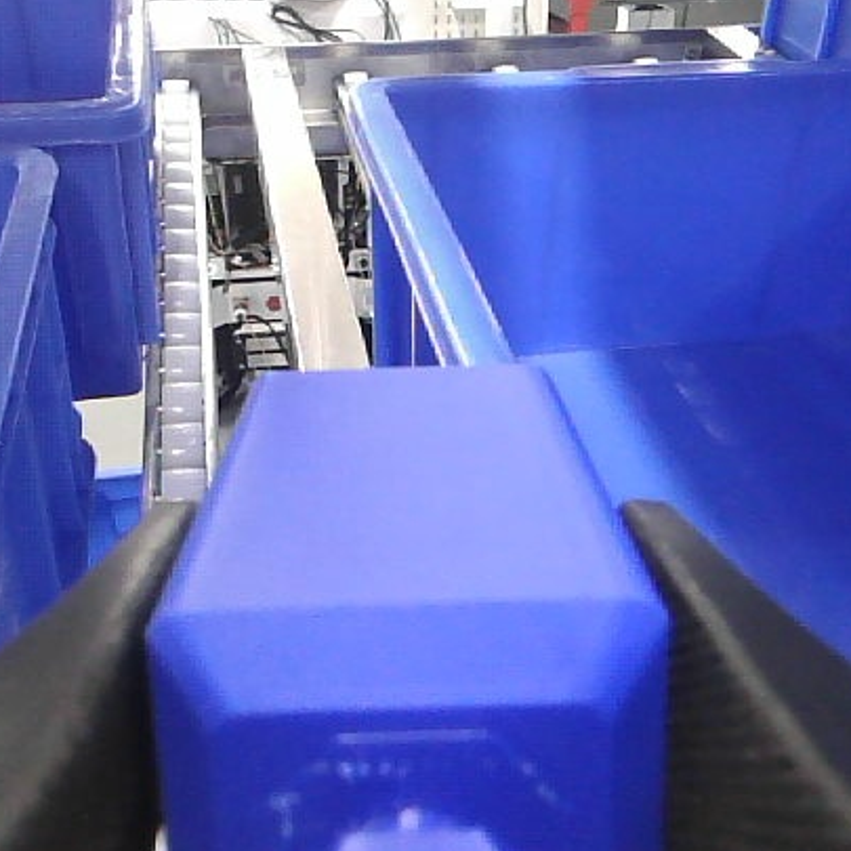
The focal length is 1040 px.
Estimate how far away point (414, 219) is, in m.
0.386
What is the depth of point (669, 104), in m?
0.520
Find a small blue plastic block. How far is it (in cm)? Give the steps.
Position in the image: (402, 589)
Edges: (156, 614), (665, 614)
Size in the image = 665 - 156 = 509 px
Physical size ≈ 4.1 cm
Distance = focal length * physical size / size in the image = 1040 * 4.1 / 509 = 8.4 cm
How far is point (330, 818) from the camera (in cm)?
7.6
